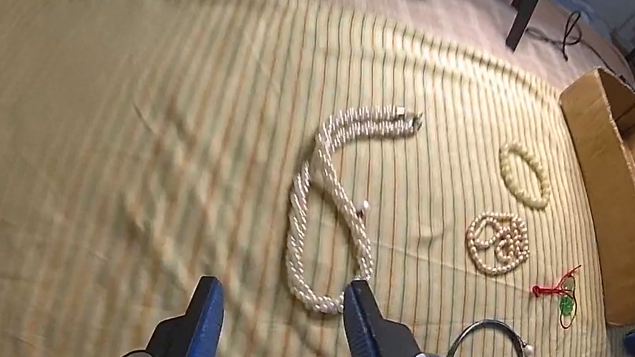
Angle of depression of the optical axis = 59°
